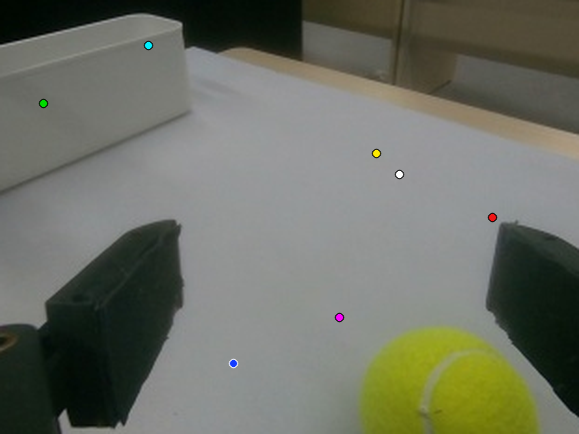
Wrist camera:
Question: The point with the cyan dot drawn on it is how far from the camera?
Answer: 39.8 centimetres or so.

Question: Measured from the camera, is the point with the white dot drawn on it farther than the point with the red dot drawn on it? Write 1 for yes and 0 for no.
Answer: 1

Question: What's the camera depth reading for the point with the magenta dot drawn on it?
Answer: Somewhere near 24.8 centimetres.

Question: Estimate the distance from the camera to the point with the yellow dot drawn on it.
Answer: Roughly 39.6 centimetres.

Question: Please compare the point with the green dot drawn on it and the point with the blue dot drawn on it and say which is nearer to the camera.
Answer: Pretty sure it's the point with the blue dot drawn on it.

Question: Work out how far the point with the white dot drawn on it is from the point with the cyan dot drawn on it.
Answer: I get 27.4 centimetres.

